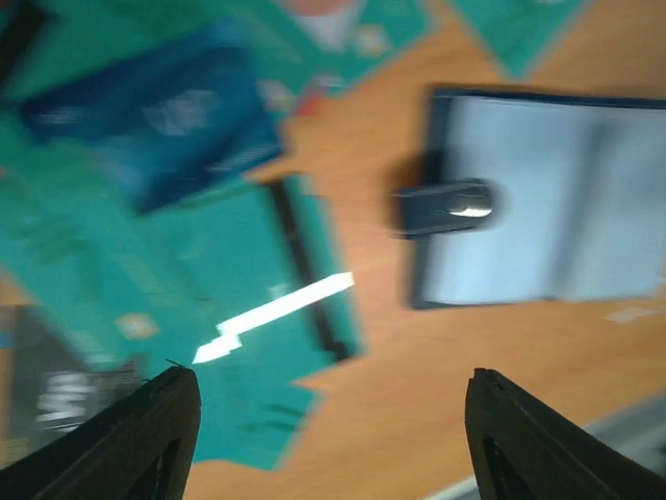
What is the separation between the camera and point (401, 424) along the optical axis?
0.747ft

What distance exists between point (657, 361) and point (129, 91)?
0.332m

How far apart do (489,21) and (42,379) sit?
242 millimetres

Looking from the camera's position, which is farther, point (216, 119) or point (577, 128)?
point (577, 128)

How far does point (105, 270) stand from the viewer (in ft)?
0.536

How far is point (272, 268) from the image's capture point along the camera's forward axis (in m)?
0.180

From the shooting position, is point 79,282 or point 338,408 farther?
point 338,408

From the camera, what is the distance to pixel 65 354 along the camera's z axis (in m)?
0.171

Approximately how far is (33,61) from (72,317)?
0.316ft

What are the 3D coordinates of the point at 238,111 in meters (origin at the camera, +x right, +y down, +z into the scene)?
(-0.035, -0.052, 0.156)

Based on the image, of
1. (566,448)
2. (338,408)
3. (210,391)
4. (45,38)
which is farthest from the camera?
(338,408)

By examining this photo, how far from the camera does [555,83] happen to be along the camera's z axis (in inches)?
7.25

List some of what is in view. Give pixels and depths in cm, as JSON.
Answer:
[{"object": "blue card", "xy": [156, 115], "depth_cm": 15.0}]

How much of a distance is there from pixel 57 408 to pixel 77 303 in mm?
53

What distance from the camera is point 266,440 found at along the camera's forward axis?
20.9 centimetres

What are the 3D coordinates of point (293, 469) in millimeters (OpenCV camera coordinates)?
(-19, 121, 220)

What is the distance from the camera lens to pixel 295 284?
7.28 inches

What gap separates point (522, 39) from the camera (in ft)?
0.571
